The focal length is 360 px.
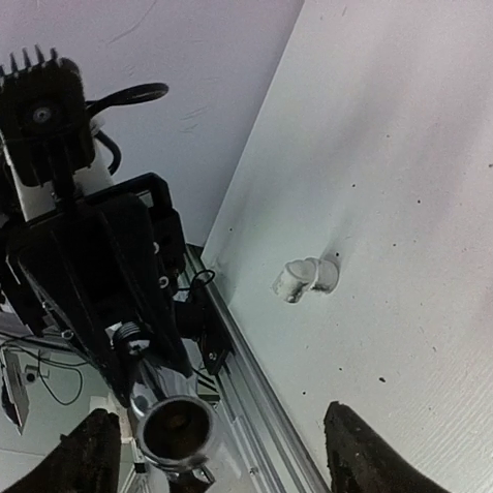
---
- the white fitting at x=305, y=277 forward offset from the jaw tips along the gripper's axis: 24.6 centimeters
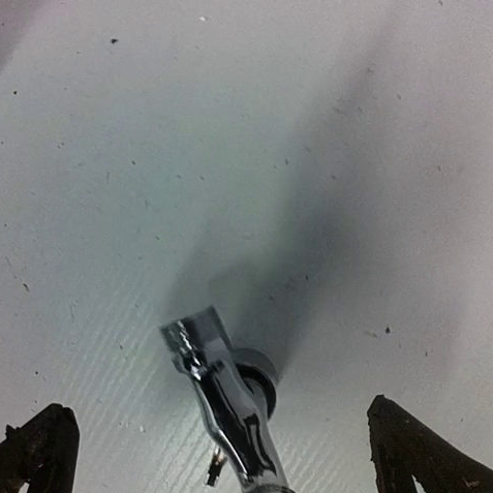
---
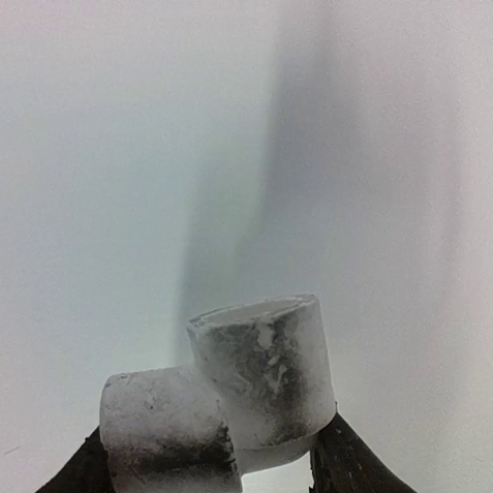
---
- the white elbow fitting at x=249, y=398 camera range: 7.6 centimeters
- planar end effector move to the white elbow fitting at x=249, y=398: right by 0.4 centimeters and up by 2.4 centimeters
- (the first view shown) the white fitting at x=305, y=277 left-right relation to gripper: right
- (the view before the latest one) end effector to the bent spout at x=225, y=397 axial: 1.2 centimeters
